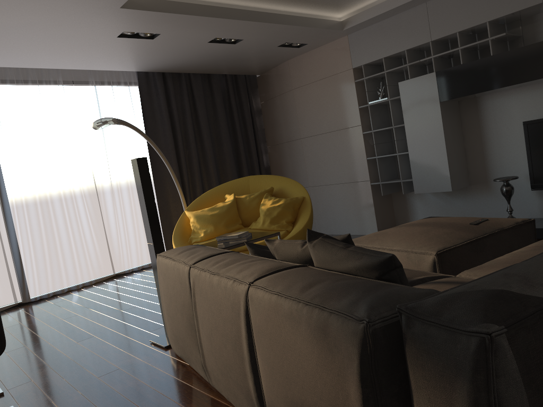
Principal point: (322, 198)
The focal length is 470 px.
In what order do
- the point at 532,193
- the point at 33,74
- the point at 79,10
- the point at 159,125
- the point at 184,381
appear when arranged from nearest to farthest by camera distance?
the point at 184,381
the point at 79,10
the point at 532,193
the point at 33,74
the point at 159,125

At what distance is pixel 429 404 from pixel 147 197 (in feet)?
8.37

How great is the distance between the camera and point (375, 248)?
338cm

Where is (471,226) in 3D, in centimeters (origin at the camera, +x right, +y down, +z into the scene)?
(107, 19, 334)

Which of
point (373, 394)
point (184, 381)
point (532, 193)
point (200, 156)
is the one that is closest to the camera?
point (373, 394)

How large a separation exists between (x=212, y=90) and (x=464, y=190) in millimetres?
3824

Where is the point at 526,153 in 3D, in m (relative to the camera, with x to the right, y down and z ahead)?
(2.08, -0.47, 4.77)

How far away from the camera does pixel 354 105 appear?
5806mm

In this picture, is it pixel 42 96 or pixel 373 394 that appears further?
pixel 42 96

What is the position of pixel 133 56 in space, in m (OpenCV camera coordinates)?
(-2.08, -1.56, 5.12)

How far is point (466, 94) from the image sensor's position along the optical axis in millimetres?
4712

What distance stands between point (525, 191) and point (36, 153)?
5409 mm

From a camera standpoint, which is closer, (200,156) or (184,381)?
(184,381)

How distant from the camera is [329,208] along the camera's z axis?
21.2 feet

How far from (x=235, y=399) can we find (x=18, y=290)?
431cm

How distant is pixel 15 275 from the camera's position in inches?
201

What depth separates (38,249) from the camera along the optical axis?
17.4 ft

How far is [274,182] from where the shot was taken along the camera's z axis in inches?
210

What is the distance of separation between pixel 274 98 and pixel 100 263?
10.9 feet

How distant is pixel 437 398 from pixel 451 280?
3.94 ft

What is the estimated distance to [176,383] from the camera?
2.52 meters

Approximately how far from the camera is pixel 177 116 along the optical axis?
628 centimetres

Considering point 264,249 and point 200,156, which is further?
point 200,156
